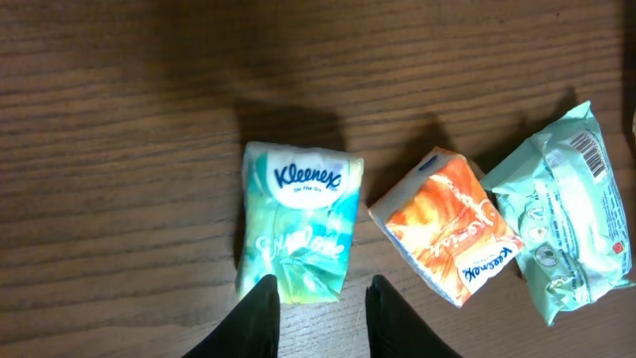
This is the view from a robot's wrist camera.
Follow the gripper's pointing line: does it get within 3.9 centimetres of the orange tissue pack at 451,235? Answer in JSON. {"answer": false}
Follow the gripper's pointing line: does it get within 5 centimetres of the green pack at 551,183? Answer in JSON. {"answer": false}
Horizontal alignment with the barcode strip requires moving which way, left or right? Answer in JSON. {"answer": "right"}
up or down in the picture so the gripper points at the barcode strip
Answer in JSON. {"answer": "up"}
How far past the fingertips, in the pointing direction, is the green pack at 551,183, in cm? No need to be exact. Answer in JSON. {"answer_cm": 8}
